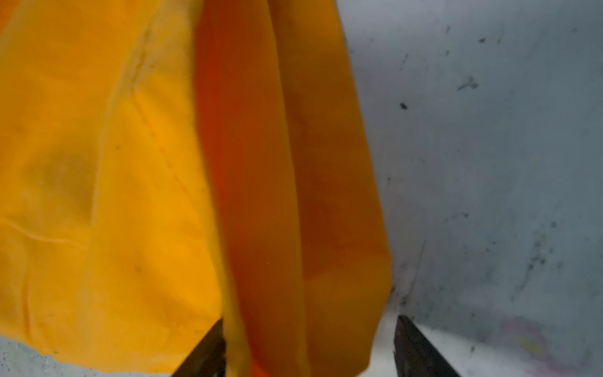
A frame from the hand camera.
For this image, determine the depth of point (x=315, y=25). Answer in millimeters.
~93 mm
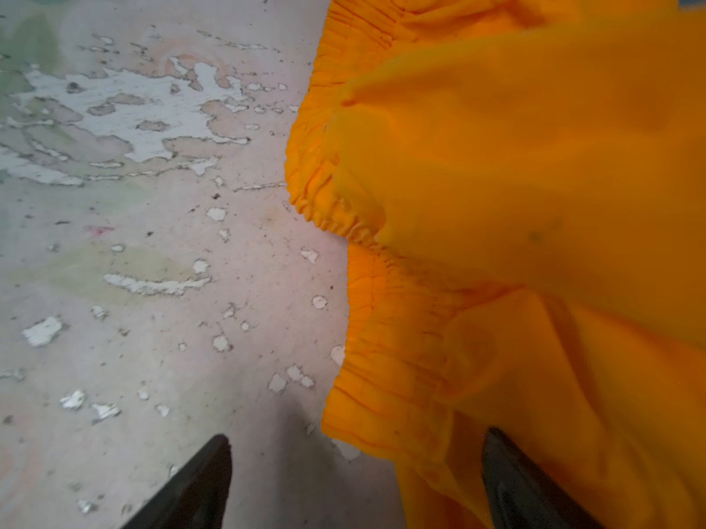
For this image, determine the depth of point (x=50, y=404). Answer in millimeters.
~110 mm
